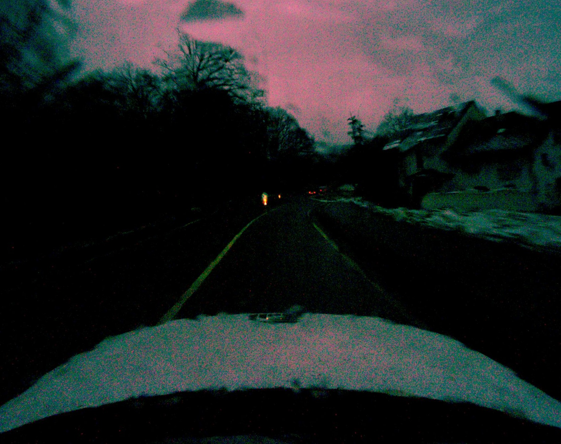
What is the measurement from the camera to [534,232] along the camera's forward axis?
8948 millimetres

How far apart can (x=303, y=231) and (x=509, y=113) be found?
33310 millimetres

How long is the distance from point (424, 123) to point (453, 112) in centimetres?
317

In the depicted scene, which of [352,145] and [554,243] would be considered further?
[352,145]

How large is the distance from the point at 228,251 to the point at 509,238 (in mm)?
6951

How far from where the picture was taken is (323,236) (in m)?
11.3

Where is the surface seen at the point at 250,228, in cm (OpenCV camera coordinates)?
(-118, 22, 1400)

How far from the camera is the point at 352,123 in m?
57.1

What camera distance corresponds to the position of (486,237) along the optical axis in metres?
8.44

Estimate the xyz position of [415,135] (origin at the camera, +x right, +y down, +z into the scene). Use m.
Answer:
(15.87, -9.85, 37.33)

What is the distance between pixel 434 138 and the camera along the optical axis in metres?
34.1

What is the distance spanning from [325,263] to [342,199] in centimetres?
3953

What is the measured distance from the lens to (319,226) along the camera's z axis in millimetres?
13584

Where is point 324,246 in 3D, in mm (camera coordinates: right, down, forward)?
(1209, 615, 8657)

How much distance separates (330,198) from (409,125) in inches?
617

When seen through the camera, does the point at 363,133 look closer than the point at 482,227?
No

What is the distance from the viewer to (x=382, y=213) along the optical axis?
16723 millimetres

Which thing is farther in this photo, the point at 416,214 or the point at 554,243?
the point at 416,214

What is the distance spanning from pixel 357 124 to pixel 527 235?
170ft

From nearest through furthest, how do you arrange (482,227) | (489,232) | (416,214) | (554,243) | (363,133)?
(554,243) < (489,232) < (482,227) < (416,214) < (363,133)

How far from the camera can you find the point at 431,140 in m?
34.4

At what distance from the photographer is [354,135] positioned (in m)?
58.3

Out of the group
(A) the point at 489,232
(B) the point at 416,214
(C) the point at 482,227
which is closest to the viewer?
(A) the point at 489,232
